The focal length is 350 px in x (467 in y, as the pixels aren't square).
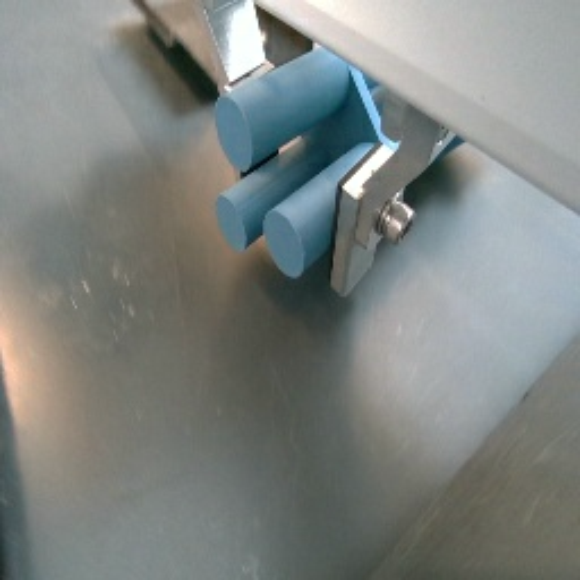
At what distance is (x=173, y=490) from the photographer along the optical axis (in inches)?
4.47

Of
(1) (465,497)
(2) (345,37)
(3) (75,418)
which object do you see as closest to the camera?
(2) (345,37)

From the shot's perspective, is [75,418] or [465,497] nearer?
[465,497]

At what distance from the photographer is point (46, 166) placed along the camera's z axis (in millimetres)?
193

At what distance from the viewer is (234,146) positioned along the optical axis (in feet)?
0.424

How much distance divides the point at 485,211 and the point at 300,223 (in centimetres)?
12.4

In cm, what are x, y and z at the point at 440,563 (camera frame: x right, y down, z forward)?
(4.0, 5.3, 9.0)

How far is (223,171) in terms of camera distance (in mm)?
195

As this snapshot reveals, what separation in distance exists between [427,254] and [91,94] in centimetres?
22.1

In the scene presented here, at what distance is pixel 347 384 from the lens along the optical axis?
134mm

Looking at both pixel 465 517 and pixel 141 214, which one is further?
pixel 141 214

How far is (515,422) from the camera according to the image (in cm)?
11.7

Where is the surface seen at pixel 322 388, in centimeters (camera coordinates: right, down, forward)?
(1.5, 2.8, 13.2)

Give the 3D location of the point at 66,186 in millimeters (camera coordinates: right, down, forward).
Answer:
(-114, -41, 185)

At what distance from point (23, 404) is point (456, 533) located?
145mm

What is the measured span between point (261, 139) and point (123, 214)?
9.0cm

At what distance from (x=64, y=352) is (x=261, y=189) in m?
0.091

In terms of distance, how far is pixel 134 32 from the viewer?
276mm

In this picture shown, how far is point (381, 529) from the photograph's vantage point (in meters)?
0.109

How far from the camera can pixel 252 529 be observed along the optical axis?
108mm

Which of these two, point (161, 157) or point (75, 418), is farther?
point (161, 157)

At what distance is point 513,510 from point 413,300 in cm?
7.4

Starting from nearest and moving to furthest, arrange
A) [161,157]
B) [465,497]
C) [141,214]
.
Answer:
[465,497] < [141,214] < [161,157]
